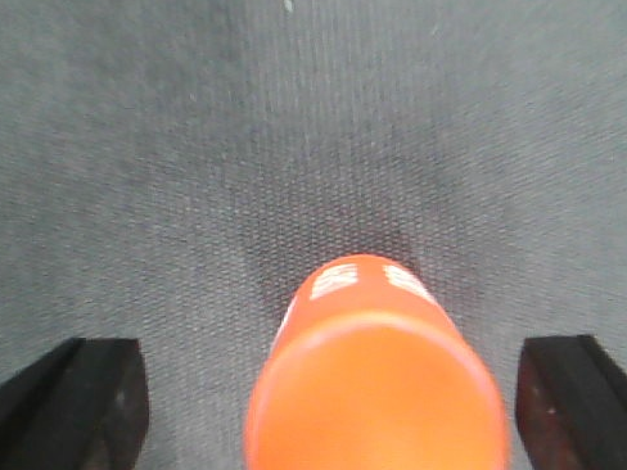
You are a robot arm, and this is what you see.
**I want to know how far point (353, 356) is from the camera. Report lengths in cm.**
12.0 cm

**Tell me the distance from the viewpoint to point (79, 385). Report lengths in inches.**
3.8 in

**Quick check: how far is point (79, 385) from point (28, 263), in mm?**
114 mm

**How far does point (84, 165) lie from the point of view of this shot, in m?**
0.194 m

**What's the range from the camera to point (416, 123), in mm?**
185 mm

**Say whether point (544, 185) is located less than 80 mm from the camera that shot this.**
no

